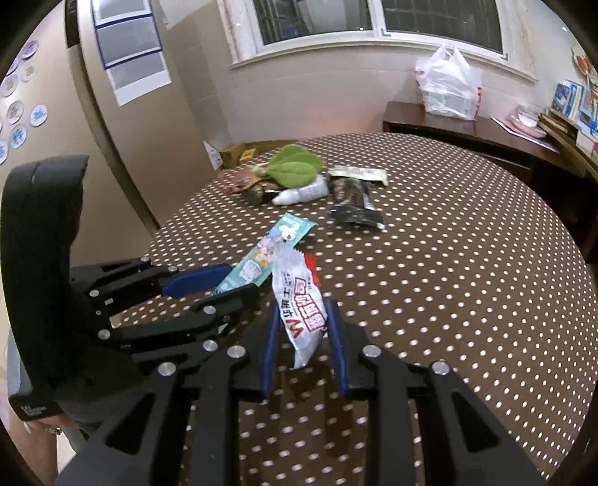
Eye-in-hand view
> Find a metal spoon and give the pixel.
no metal spoon in view
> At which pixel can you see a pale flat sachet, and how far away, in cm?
(357,175), 24.9 cm
